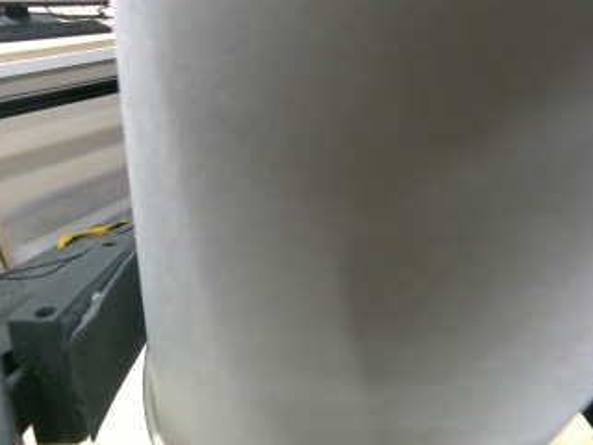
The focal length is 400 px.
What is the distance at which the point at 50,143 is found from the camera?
4.558 feet

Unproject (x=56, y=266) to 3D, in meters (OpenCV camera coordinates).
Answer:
(-0.892, 0.162, 1.465)

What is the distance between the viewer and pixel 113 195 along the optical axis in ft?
6.188

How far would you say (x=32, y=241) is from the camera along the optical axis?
1540 mm

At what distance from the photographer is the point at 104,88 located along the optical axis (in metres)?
1.052

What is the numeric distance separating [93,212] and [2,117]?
3.072ft

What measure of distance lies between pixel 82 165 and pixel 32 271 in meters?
0.431

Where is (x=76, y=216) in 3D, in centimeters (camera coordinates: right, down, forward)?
(-94.5, -2.8, 170.2)

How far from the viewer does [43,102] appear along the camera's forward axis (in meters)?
0.927

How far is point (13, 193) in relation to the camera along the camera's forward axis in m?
1.346

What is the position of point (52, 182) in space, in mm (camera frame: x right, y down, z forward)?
(-901, -147, 1458)

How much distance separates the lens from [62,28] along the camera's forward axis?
1.459 m

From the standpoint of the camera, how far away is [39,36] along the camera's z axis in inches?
53.44

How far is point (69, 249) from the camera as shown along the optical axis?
154.4 cm
